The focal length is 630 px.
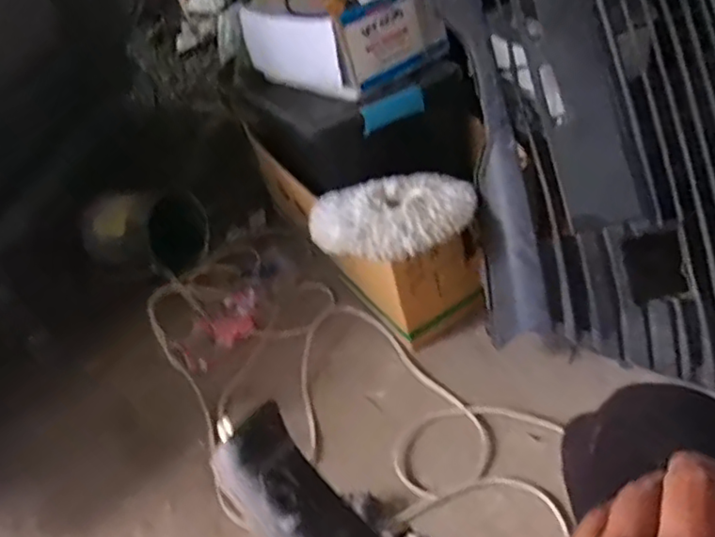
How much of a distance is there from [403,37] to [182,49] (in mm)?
1299

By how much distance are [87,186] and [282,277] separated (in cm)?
39.4

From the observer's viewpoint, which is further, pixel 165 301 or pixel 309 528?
pixel 165 301

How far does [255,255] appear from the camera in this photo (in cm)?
117.4

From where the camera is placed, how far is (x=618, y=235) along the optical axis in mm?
794

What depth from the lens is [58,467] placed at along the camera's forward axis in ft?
3.388

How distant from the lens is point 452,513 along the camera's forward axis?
80.3cm

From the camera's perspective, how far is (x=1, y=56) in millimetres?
1060

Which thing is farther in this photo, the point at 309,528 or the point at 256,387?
the point at 256,387

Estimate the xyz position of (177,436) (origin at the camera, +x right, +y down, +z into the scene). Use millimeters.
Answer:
(-293, 274, 1036)

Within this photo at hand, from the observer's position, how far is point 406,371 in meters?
0.980

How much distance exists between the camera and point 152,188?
48.23 inches

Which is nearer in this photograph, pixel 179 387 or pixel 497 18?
pixel 497 18

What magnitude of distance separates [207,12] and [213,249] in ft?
3.260

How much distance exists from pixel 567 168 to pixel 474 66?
0.196 metres

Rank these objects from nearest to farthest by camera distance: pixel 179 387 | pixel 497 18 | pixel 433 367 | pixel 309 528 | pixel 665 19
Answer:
pixel 309 528 < pixel 665 19 < pixel 497 18 < pixel 433 367 < pixel 179 387

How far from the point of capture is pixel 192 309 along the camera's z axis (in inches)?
44.41

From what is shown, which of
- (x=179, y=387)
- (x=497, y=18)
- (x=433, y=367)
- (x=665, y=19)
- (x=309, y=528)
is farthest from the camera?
(x=179, y=387)

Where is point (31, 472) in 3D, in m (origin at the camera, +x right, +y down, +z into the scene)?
(-0.524, 0.328, 1.034)

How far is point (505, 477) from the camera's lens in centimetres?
83.0

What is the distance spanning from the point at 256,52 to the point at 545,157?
531 millimetres

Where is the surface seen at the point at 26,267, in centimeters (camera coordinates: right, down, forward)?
(-57.0, -0.2, 110.9)

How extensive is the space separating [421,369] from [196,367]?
14.89 inches
